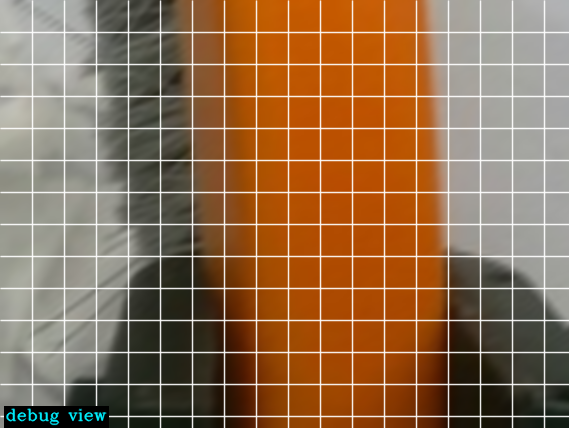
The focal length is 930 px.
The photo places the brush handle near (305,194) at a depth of 8.5 centimetres.
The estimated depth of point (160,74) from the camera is 12.6 centimetres.
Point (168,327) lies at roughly 8.7 centimetres from the camera.
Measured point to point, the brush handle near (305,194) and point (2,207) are 14.7 centimetres apart.
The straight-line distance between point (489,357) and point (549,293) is 13.4 centimetres.
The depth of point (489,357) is 8.1 centimetres.
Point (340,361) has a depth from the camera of 8.7 centimetres.
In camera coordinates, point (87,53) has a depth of 23.9 centimetres.
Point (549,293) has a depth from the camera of 20.8 centimetres.
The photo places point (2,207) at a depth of 21.5 centimetres.
